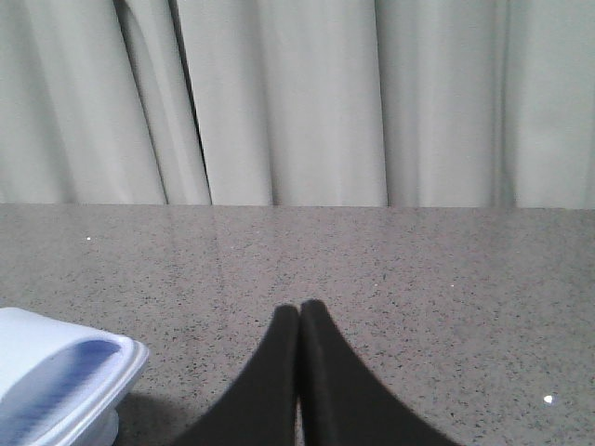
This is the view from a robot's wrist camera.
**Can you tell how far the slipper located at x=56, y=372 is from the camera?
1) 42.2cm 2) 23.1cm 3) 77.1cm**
2

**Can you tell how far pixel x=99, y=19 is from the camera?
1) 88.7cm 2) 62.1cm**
2

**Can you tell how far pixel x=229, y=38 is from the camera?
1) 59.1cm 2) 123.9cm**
1

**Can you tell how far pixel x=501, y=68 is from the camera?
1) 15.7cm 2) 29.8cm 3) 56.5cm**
3

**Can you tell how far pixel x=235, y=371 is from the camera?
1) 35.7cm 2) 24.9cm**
1

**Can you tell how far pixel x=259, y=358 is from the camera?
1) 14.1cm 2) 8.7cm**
2

